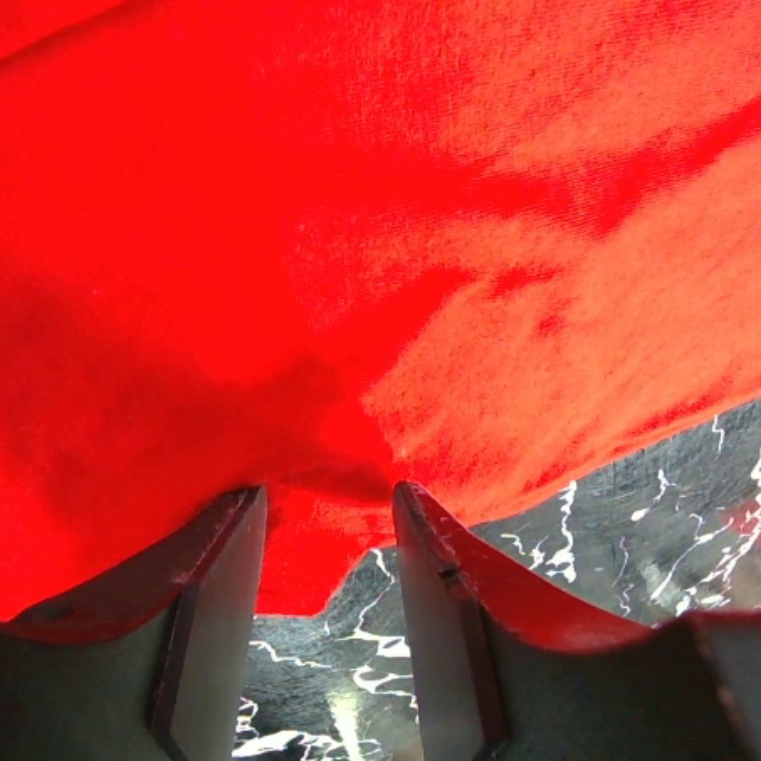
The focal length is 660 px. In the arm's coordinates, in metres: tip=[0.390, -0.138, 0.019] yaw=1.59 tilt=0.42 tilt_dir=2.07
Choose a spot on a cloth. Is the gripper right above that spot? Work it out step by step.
Cloth: at (138, 259)
Spot straight below the gripper: (318, 482)
Error right in the image ≈ -0.030 m
Error up in the image ≈ 0.060 m
Image right, in the arm's axes = (cos(yaw), sin(yaw)) = (cos(1.59), sin(1.59)) = (-0.019, 1.000)
Image up, in the arm's axes = (-sin(yaw), cos(yaw)) = (-1.000, -0.019)
Move = error right × image right + error up × image up = -0.030 × (-0.019, 1.000) + 0.060 × (-1.000, -0.019) = (-0.059, -0.031) m
Goal = tip + move = (0.390, -0.138) + (-0.059, -0.031) = (0.331, -0.169) m
Length of the move = √((-0.059)² + (-0.031)²) = 0.067 m
Lined up (within 0.02 m)? 0.067 ≥ 0.02, so no
